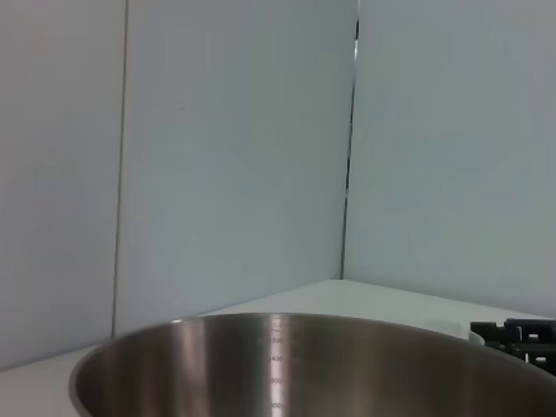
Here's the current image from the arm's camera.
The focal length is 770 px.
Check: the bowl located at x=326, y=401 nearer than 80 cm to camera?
yes
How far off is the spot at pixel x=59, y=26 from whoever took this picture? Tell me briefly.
Somewhere near 59.3 cm.
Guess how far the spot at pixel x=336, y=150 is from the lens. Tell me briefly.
It's roughly 97.0 cm from the lens.
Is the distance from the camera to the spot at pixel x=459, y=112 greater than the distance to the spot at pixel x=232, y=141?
yes
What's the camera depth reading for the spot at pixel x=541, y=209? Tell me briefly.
The camera is 86.8 cm from the spot at pixel x=541, y=209.
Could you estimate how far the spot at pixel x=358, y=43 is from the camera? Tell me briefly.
The camera is 98.1 cm from the spot at pixel x=358, y=43.
